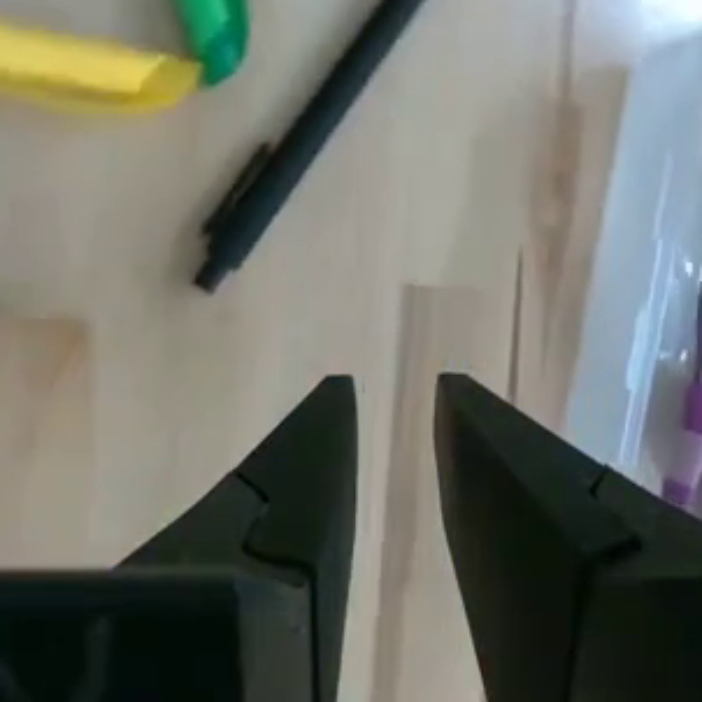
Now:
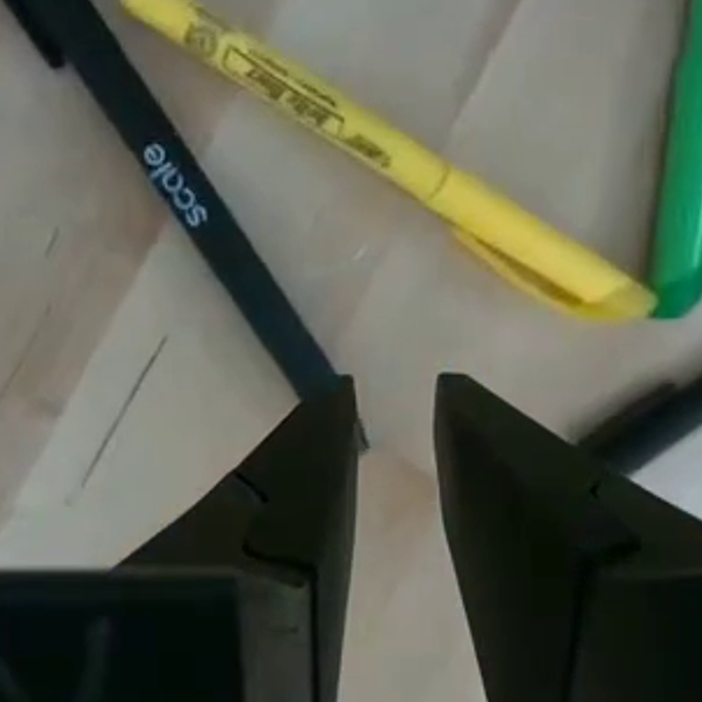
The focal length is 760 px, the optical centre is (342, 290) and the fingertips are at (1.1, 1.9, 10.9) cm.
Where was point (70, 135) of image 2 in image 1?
out of view
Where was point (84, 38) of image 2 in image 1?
out of view
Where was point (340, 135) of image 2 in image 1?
out of view
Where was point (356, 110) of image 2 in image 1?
out of view
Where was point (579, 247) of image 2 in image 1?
[101, 43]
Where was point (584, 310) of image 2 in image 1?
[138, 101]
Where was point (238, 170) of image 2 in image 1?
out of view
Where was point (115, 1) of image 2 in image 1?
out of view
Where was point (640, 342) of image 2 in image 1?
[214, 111]
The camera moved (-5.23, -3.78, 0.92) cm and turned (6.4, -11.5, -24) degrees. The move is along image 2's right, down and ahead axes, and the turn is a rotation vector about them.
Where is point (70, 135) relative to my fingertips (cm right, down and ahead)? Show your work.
In image 1: out of view, so can't triangulate
Depth by eye ≈ 15.2 cm
Right of the camera = (x - centre x) · depth / focal length = (70 - 342) · 15.2 / 760 = -5.4 cm
Down from the camera = (y - centre y) · depth / focal length = (135 - 290) · 15.2 / 760 = -3.1 cm
From the fingertips = (right, down, depth) - fingertips = (-5.4, -3.1, 15.2) - (1.1, 1.9, 10.9) = (-6.5, -5.0, 4.3) cm
Between the fingers? no
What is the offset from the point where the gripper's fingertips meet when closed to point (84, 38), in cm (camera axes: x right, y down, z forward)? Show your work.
In image 1: out of view, so can't triangulate
Depth by eye ≈ 14.4 cm
Right of the camera = (x - centre x) · depth / focal length = (84 - 342) · 14.4 / 760 = -4.9 cm
Down from the camera = (y - centre y) · depth / focal length = (38 - 290) · 14.4 / 760 = -4.8 cm
From the fingertips = (right, down, depth) - fingertips = (-4.9, -4.8, 14.4) - (1.1, 1.9, 10.9) = (-6.0, -6.7, 3.5) cm
Between the fingers? no
